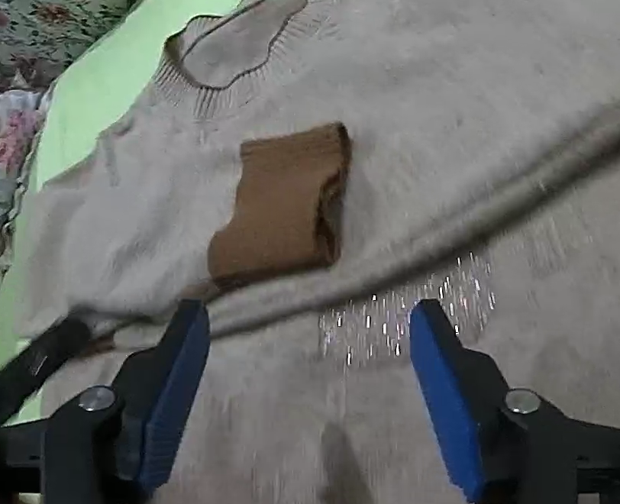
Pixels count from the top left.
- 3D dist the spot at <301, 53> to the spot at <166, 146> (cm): 12.2
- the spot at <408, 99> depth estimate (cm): 19.6
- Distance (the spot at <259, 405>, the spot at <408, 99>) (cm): 14.9
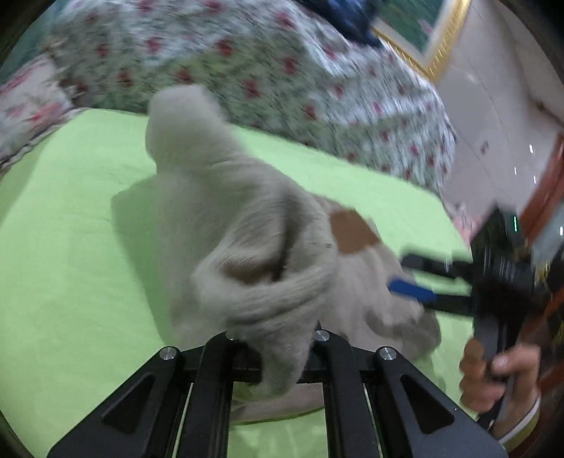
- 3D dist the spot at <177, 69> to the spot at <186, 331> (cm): 44.5
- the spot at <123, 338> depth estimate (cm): 15.0
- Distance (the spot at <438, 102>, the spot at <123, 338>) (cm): 102.1
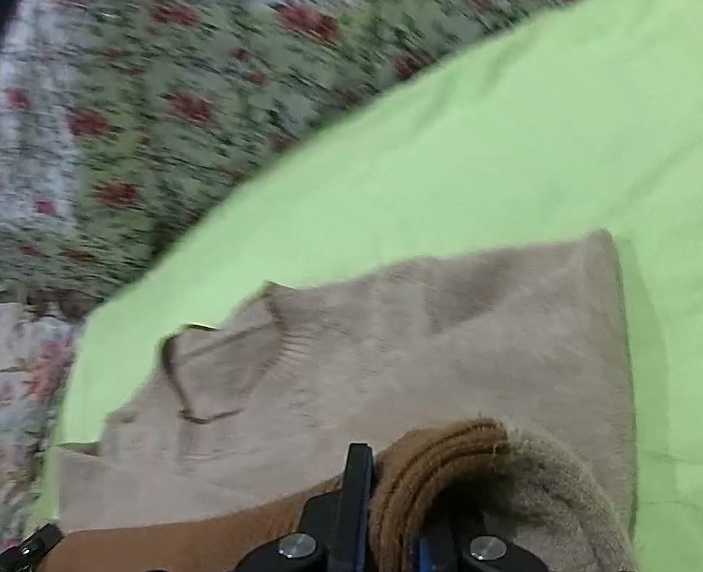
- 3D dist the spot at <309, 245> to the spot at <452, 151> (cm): 11.6
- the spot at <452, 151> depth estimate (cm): 27.8
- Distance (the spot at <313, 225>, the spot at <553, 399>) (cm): 22.9
